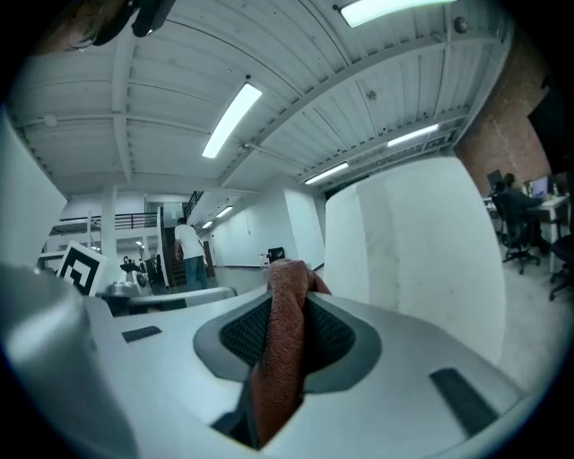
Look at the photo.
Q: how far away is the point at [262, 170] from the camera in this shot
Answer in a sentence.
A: It's roughly 3.10 m from the lens.
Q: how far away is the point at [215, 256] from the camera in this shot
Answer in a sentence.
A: It's roughly 5.59 m from the lens.
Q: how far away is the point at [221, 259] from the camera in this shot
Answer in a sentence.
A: It's roughly 5.47 m from the lens.
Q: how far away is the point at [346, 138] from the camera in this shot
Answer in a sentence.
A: It's roughly 2.41 m from the lens.
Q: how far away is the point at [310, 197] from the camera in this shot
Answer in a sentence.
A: It's roughly 4.20 m from the lens.
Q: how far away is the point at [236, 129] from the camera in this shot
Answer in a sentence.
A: It's roughly 1.76 m from the lens.
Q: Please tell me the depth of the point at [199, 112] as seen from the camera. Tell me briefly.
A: Looks like 1.26 m.
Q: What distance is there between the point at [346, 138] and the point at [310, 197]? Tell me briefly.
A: About 2.08 m apart.
